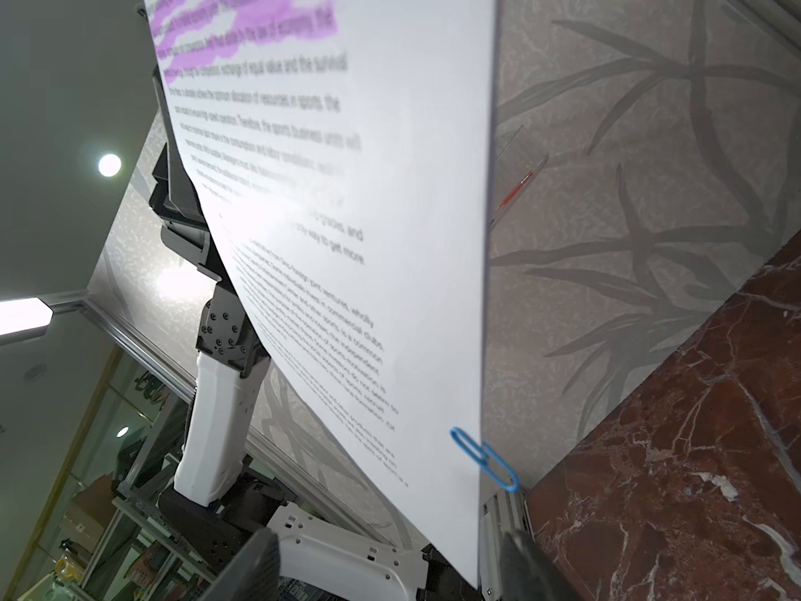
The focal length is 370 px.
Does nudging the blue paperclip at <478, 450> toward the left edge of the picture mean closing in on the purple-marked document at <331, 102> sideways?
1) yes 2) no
1) yes
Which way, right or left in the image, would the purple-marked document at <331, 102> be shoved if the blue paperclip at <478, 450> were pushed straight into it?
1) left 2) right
1) left
